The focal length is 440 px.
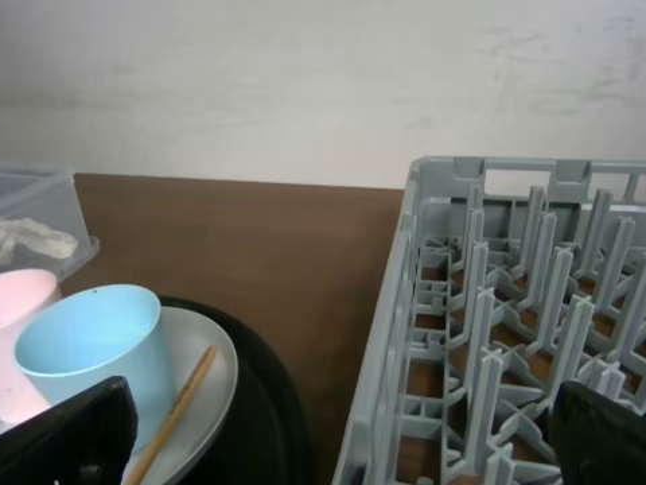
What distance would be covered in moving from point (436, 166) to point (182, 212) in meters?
0.358

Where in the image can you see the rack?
(587, 297)

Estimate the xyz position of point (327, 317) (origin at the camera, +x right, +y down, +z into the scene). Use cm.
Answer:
(0.5, 6.7, 39.1)

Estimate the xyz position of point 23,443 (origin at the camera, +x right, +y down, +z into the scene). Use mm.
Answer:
(-45, 30, 66)

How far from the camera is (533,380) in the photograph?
0.290 meters

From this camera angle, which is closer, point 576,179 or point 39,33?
point 576,179

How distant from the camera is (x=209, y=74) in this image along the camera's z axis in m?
0.627

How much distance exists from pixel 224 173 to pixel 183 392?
0.447 meters

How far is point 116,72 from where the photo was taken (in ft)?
2.194

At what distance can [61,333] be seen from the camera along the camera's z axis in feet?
0.906

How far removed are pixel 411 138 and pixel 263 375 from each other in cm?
39.1

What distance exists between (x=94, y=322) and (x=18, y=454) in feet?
0.817

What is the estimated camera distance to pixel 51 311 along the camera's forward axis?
274 mm

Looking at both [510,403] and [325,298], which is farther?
[325,298]

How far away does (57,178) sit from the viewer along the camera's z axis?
0.448m

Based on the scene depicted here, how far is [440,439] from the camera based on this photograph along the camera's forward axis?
0.261 metres

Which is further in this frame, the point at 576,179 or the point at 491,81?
the point at 491,81

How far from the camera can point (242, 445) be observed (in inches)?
10.84
